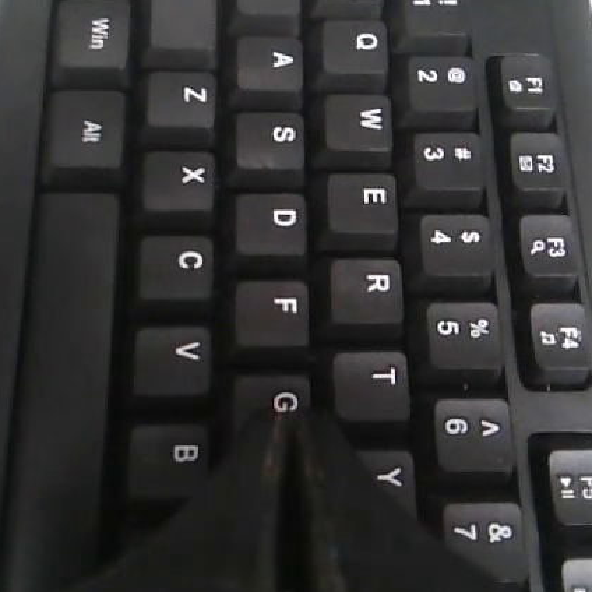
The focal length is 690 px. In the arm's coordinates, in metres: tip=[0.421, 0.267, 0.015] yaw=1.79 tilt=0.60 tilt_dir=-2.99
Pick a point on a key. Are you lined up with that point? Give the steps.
Key: at (84, 120)
Where the gripper would land if lowered vertically: (286, 494)
Gap right in the image ~ -0.045 m
Gap up in the image ~ 0.076 m
Image right, in the arm's axes = (cos(yaw), sin(yaw)) = (cos(1.79), sin(1.79)) = (-0.217, 0.976)
Image up, in the arm's axes = (-sin(yaw), cos(yaw)) = (-0.976, -0.217)
Move = gap right * image right + gap up * image up = -0.045 * (-0.217, 0.976) + 0.076 * (-0.976, -0.217) = (-0.064, -0.060) m
Goal = tip + move = (0.421, 0.267) + (-0.064, -0.060) = (0.357, 0.207) m
Distance to move = sqrt((-0.064)**2 + (-0.060)**2) = 0.088 m
Lined up (within 0.02 m)? 0.088 >= 0.02, so no
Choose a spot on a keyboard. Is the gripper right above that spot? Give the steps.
Keyboard: at (233, 205)
Where the gripper would land if lowered vertically: (286, 494)
Gap right in the image ~ -0.012 m
Gap up in the image ~ 0.057 m
Image right, in the arm's axes = (cos(yaw), sin(yaw)) = (cos(1.79), sin(1.79)) = (-0.217, 0.976)
Image up, in the arm's axes = (-sin(yaw), cos(yaw)) = (-0.976, -0.217)
Move = gap right * image right + gap up * image up = -0.012 * (-0.217, 0.976) + 0.057 * (-0.976, -0.217) = (-0.053, -0.024) m
Goal = tip + move = (0.421, 0.267) + (-0.053, -0.024) = (0.368, 0.243) m
Distance to move = sqrt((-0.053)**2 + (-0.024)**2) = 0.058 m
Lined up (within 0.02 m)? 0.058 >= 0.02, so no
